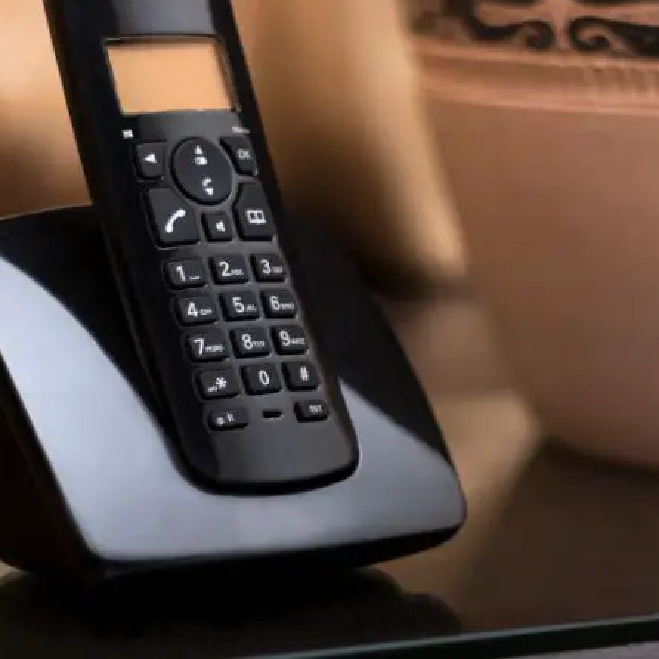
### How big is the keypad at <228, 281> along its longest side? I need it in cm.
It's 7.2 centimetres long.

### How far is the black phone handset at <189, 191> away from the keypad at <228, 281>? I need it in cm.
Straight line: 2.4 centimetres.

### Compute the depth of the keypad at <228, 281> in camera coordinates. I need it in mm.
647 millimetres.

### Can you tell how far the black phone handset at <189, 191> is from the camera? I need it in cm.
That's 65.0 centimetres.

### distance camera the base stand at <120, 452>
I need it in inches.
Maybe 24.3 inches.

